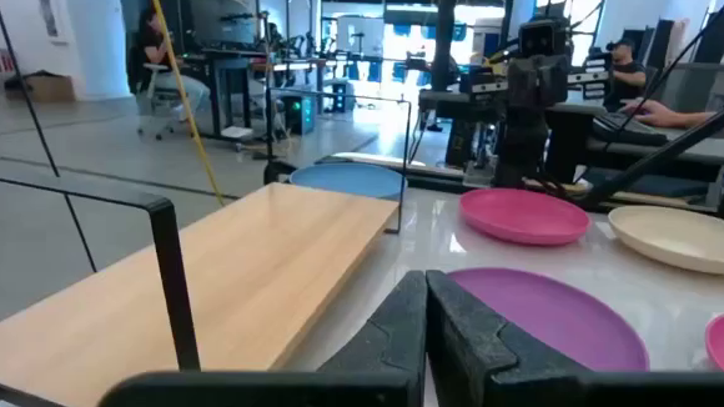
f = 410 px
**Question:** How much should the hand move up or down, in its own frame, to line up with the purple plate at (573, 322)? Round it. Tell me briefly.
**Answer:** Move 17 centimetres down.

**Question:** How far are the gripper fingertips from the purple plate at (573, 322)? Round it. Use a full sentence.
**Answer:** The straight-line distance between the gripper tips and the purple plate at (573, 322) is 34 centimetres.

